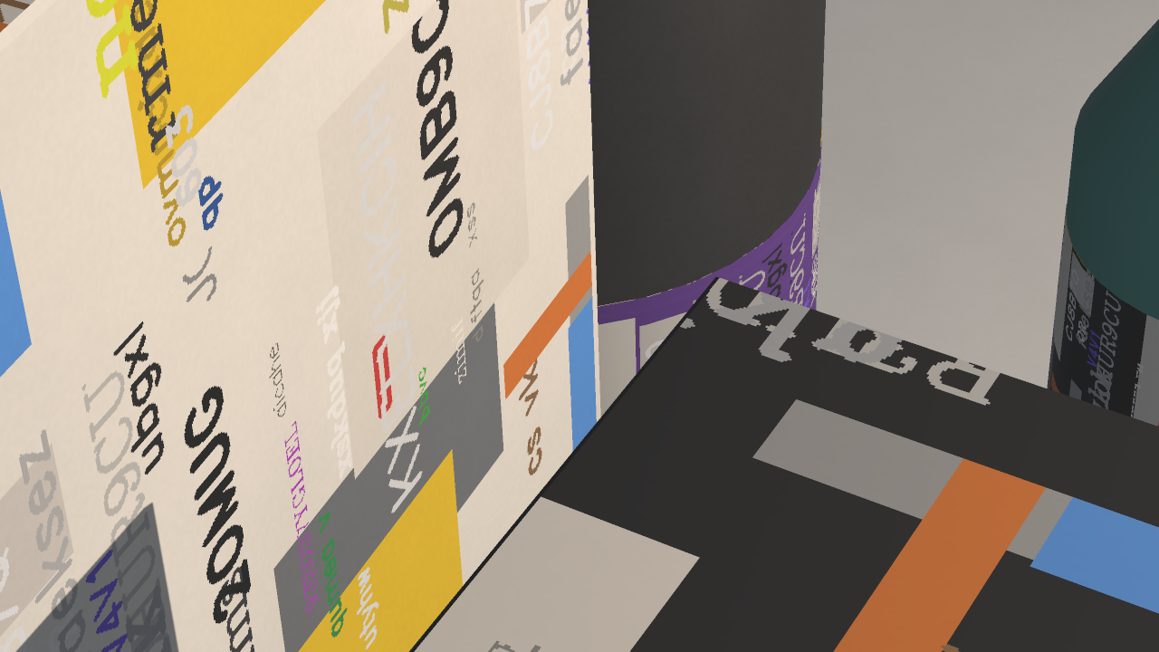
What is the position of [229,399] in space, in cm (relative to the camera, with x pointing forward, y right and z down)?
(28.1, -3.4, 0.7)

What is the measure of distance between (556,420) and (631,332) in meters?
0.084

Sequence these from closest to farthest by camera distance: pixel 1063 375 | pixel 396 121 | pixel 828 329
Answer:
pixel 828 329 < pixel 396 121 < pixel 1063 375

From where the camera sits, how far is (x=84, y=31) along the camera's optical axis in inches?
9.40

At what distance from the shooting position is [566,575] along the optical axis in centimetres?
22.8

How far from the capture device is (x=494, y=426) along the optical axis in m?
0.345

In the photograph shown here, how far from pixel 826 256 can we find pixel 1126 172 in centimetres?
19.4

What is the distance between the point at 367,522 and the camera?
1.045 ft

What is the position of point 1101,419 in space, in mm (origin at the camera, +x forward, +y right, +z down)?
(240, 43, 8)

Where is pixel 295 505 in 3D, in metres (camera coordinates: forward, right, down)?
(0.301, -0.030, 0.019)

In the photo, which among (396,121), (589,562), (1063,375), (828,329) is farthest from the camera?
(1063,375)

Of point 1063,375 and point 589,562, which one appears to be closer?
point 589,562

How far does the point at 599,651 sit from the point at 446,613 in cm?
1.3

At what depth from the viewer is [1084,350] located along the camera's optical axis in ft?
1.745

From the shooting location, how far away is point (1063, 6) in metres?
0.770

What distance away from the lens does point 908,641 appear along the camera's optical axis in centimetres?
22.2

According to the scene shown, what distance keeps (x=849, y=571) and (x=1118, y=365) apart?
1.005 feet

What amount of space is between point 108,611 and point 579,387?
0.108 metres

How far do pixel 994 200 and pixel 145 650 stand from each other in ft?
1.501

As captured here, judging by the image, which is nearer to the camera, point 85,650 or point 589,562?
point 589,562

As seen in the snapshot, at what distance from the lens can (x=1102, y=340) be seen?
0.525 m

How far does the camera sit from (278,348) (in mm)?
287
